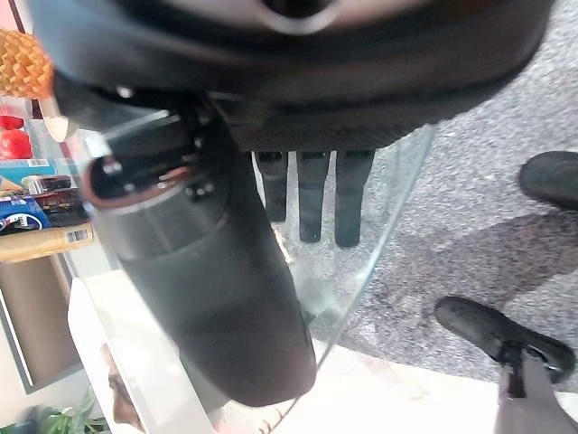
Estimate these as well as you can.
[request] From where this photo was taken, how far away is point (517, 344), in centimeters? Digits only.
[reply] 45
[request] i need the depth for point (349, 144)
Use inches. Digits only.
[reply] 3
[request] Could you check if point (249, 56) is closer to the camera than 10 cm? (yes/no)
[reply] Yes
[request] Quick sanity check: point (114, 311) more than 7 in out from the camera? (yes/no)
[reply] Yes
